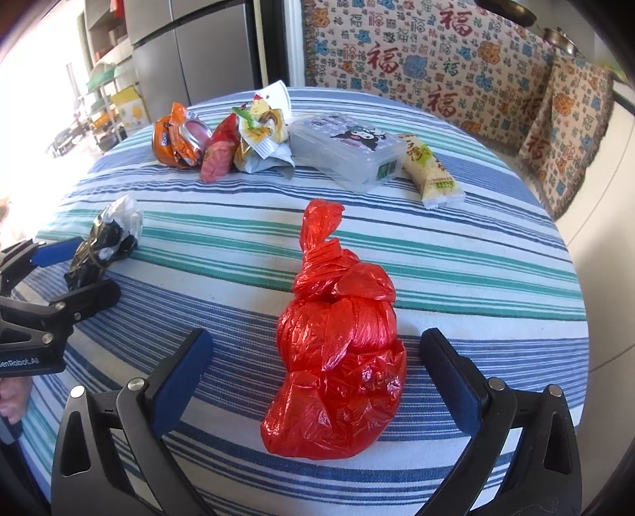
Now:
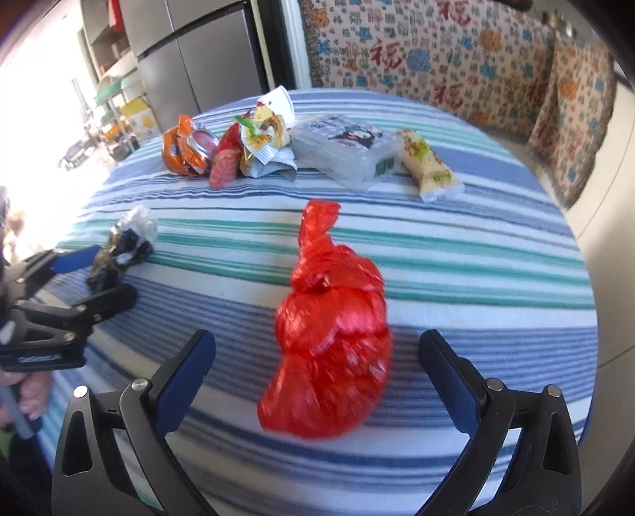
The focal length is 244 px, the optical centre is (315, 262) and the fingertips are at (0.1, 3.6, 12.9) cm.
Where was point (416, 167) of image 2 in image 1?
[419, 172]
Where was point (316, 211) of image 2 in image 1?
[321, 212]
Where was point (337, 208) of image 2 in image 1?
[341, 210]
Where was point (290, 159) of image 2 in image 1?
[287, 156]
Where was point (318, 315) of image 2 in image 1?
[329, 327]
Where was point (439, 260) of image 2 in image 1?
[441, 269]
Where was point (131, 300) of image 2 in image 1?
[114, 299]
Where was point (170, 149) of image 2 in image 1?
[161, 138]
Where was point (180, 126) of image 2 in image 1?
[173, 114]
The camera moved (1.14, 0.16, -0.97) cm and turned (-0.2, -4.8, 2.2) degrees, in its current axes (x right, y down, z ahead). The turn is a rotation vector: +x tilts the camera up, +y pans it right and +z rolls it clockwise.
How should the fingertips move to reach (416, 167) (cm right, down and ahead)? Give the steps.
In image 1: (419, 172)
Lens distortion: noticeable, but triangulation still works here
Corrected for the turn = (419, 172) rotated by (0.2, 4.8, -2.2) degrees = (440, 163)
Shift in x = 440 - 416 = 24 px
Pixels from centre = 440 - 315 = 125 px
Depth = (focal length * move right - pixels from centre * move ahead) / shift = (244 * 1.14 - 125 * (-0.97)) / 24 = (278.16 - (-121.25)) / 24 = 399.41 / 24 = 16.6 cm
Right of the camera ~ 7.8 cm
Down from the camera ~ -7.3 cm
Offset = (right, down, depth) - fingertips = (7.8, -7.3, 16.6) - (0.1, 3.6, 12.9) = (7.7, -10.9, 3.7) cm
Between the fingers? no
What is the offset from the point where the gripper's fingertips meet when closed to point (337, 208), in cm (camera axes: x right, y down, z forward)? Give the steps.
In image 1: (341, 210)
Lens distortion: small
Corrected for the turn = (341, 210) rotated by (0.2, 4.8, -2.2) degrees = (360, 207)
Shift in x = 360 - 337 = 23 px
Pixels from centre = 360 - 315 = 45 px
Depth = (focal length * move right - pixels from centre * move ahead) / shift = (244 * 1.14 - 45 * (-0.97)) / 23 = (278.16 - (-43.65)) / 23 = 321.81 / 23 = 14.0 cm
Right of the camera = (x - centre x) * depth / focal length = (337 - 315) * 14.0 / 244 = 1.3 cm
Down from the camera = (y - centre y) * depth / focal length = (208 - 262) * 14.0 / 244 = -3.1 cm
Offset = (right, down, depth) - fingertips = (1.3, -3.1, 14.0) - (0.1, 3.6, 12.9) = (1.2, -6.7, 1.1) cm
Between the fingers? no
